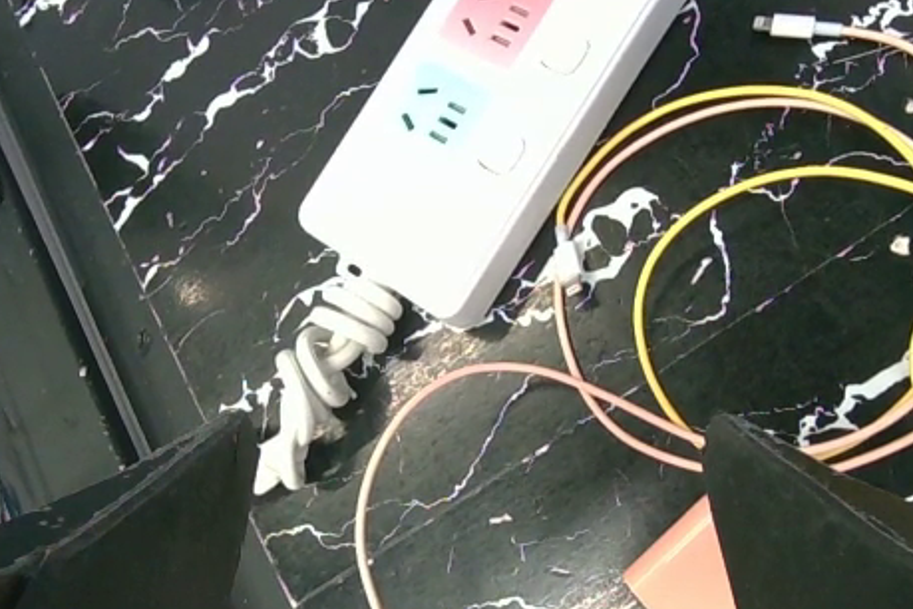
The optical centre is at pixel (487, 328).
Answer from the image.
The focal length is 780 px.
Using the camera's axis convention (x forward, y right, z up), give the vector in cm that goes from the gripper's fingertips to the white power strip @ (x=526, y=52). 12.8, 1.6, 11.8
